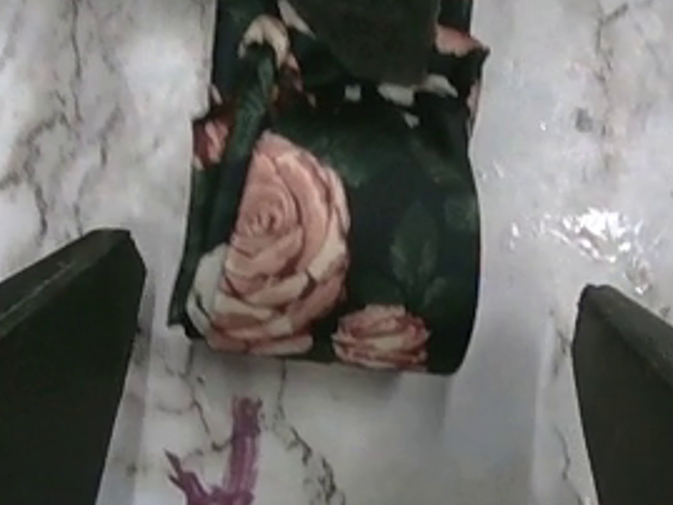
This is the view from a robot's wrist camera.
What's the depth to the surface at (71, 28) (centimetres)? Round it.

about 17 centimeters

From the camera, how far is the surface at (168, 281) (centimetres)? Round it.

about 16 centimeters

how far is it the surface at (506, 118) to the surface at (501, 176)
(Unit: centimetres) Round it.

about 1 centimeter

